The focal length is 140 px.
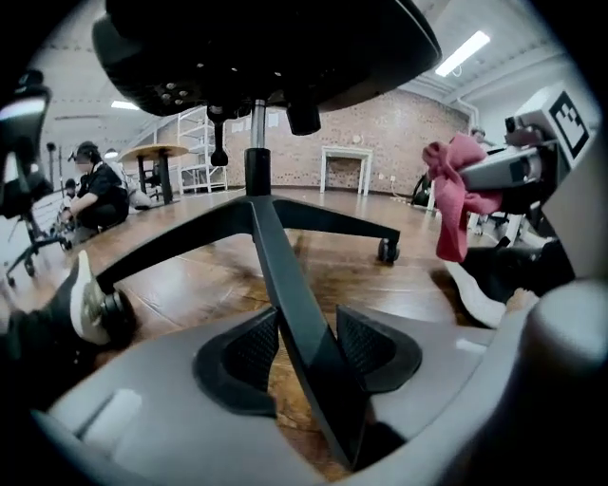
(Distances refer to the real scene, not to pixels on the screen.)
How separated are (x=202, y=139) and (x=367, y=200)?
11.668 ft

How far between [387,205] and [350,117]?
87.65 inches

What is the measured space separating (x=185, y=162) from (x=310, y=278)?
14.405 feet

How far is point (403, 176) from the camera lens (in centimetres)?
250.8

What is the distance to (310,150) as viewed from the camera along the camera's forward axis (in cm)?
261.2

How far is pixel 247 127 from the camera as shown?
8.383 ft

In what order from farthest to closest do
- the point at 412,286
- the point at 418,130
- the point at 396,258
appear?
1. the point at 418,130
2. the point at 396,258
3. the point at 412,286

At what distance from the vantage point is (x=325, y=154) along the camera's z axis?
2.13 metres

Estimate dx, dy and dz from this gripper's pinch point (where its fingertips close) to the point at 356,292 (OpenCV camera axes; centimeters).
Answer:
(9.4, 5.2, 15.4)

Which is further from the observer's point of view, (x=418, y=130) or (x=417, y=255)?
(x=418, y=130)

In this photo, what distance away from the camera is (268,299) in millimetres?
246

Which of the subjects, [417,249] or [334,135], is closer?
[417,249]

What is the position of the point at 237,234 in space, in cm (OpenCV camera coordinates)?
(-25.3, -1.7, 51.5)

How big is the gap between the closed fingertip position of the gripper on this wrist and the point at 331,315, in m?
0.13

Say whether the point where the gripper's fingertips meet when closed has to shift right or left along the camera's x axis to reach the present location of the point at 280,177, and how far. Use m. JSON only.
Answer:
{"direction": "left", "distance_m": 0.523}

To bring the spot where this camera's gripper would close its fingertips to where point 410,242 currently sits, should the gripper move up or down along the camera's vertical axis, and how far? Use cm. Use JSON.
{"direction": "up", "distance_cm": 4.1}

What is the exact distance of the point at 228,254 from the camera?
1.255 ft

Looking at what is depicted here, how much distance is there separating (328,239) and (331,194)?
6.005ft

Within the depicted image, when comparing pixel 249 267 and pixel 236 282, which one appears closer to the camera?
pixel 236 282

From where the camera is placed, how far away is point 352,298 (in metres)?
0.25

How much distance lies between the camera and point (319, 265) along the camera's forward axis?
0.35 metres

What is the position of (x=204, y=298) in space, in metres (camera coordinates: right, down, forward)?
(-0.191, 0.113, 0.231)

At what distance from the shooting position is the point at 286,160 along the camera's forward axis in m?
2.75

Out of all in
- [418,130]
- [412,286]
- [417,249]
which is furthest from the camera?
[418,130]

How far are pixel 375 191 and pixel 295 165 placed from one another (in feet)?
5.71

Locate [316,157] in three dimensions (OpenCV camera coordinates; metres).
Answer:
(0.239, -1.657, 2.646)

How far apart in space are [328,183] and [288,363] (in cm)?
303.3
